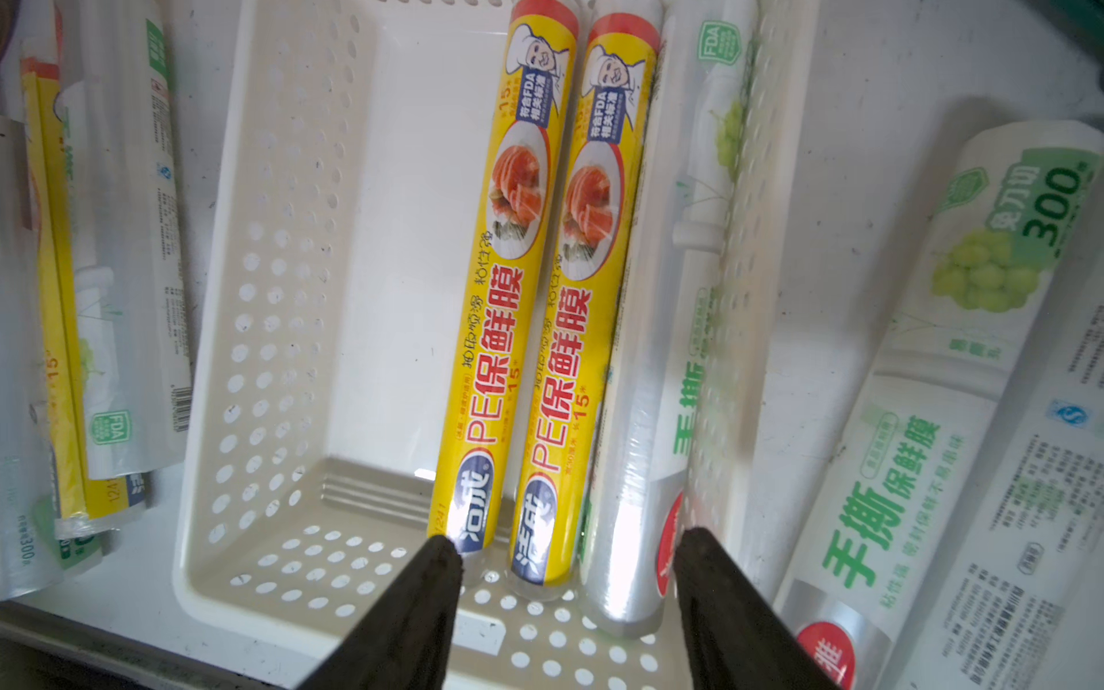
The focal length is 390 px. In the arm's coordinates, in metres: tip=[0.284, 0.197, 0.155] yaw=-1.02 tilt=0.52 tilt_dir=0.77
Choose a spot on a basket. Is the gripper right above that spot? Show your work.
Basket: pixel (268, 358)
Going straight down, the gripper lands at: (583, 451)
Error right in the image: about -0.174 m
Error up in the image: about 0.045 m
Image right, in the arm's axes = (cos(yaw), sin(yaw)) = (cos(-1.02), sin(-1.02)) = (0.523, -0.852)
Image up, in the arm's axes = (-sin(yaw), cos(yaw)) = (0.852, 0.523)
Move = error right * image right + error up * image up = -0.174 * (0.523, -0.852) + 0.045 * (0.852, 0.523) = (-0.053, 0.172) m
New position = tip + move = (0.284, 0.197) + (-0.053, 0.172) = (0.231, 0.369) m
Length of the move = sqrt((-0.053)^2 + 0.172^2) = 0.180 m
Lined up (within 0.02 m)? 0.180 >= 0.02, so no
